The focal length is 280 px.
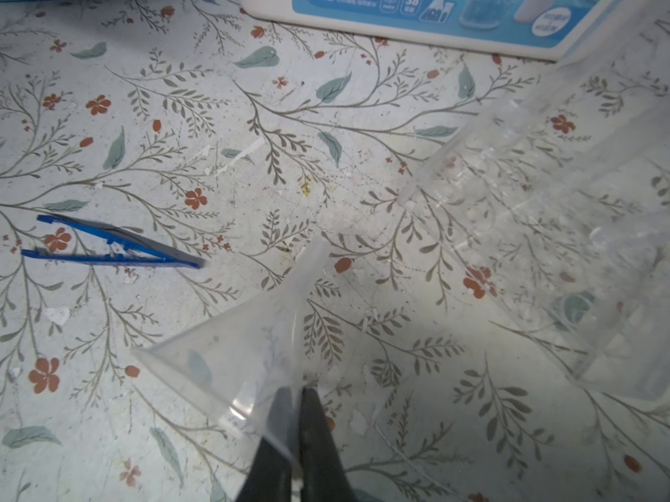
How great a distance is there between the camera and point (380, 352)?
16.2 cm

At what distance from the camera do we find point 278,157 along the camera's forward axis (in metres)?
0.185

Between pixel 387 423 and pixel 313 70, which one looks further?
pixel 313 70

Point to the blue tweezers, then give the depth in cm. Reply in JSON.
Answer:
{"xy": [150, 252], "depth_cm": 15.3}

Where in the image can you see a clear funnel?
(241, 356)

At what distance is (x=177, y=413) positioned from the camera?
0.141 meters

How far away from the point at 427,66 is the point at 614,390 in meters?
0.216

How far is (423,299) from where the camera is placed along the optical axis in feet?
0.564

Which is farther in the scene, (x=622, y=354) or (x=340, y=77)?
(x=340, y=77)

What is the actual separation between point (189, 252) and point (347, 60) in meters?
0.173

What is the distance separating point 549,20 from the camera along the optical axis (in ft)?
0.637

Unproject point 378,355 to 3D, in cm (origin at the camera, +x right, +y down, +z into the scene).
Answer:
(2.2, 5.4, 16.1)

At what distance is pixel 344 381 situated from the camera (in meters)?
0.155

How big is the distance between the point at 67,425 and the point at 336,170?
0.204 meters

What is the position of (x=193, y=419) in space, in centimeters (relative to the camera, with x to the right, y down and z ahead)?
(-7.5, 8.3, 14.1)

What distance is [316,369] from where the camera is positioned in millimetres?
155

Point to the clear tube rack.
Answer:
(563, 218)

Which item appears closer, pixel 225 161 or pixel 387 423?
pixel 387 423

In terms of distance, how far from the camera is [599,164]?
0.684 feet

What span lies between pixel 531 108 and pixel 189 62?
24.9cm
